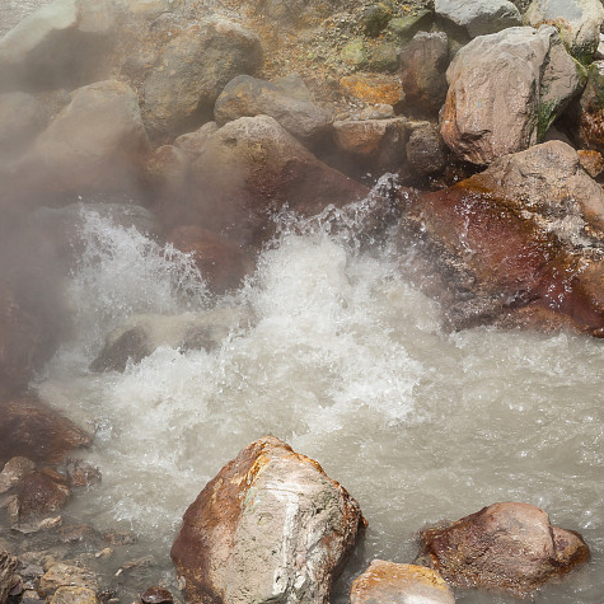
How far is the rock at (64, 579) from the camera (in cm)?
399.2
